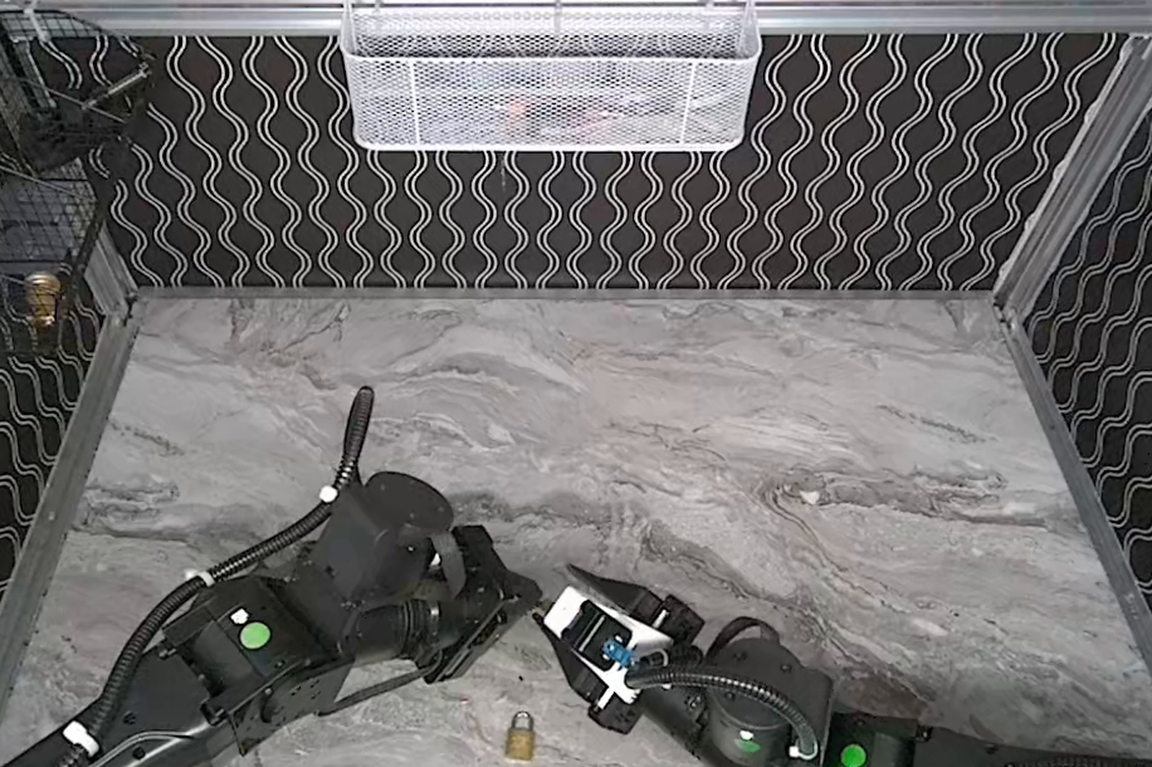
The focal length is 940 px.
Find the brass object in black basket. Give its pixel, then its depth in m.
(42, 284), 0.823 m
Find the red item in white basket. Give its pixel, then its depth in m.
(521, 107), 0.971 m
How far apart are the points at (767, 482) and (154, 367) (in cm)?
74.0
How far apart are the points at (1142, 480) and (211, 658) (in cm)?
97.4
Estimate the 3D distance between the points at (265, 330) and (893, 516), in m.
0.78
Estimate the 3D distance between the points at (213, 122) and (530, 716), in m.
0.73
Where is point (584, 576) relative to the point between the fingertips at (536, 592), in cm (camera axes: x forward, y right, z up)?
-2.6, 3.5, 1.8
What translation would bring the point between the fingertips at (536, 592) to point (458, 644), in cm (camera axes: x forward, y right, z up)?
-8.5, -5.5, -1.7
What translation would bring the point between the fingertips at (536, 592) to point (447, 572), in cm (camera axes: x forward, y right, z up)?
-8.3, -6.3, 3.1
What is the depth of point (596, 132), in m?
0.92
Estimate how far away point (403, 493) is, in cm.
56.1
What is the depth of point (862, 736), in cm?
59.2
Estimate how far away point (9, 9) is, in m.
0.93
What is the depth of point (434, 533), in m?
0.54
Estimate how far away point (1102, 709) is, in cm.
88.7
